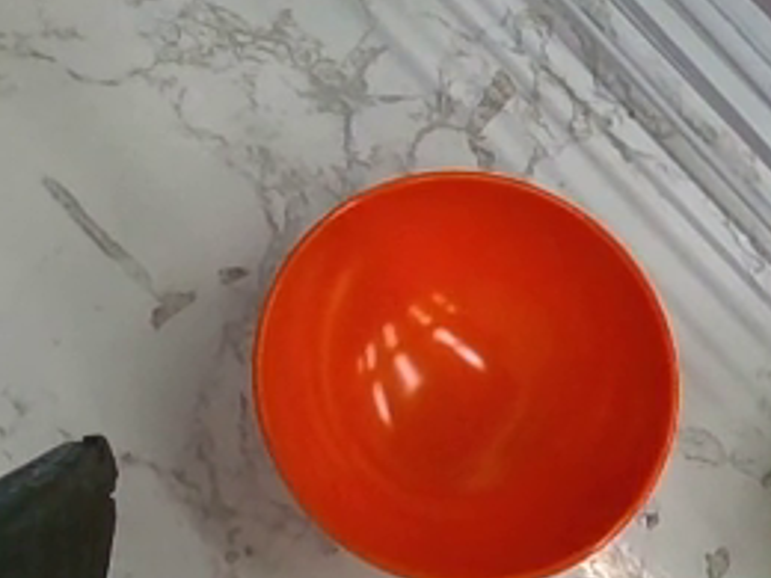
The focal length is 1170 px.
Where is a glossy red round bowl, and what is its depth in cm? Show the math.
Location: (467, 374)
Edges: (253, 379), (677, 379)
Apparent size = 677 − 253 = 424 px
Real size ≈ 11.2 cm
Distance from the camera = focal length × real size / apparent size = 1170 × 11.2 / 424 = 30.9 cm
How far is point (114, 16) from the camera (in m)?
0.381
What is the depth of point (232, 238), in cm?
36.3
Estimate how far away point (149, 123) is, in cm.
37.1
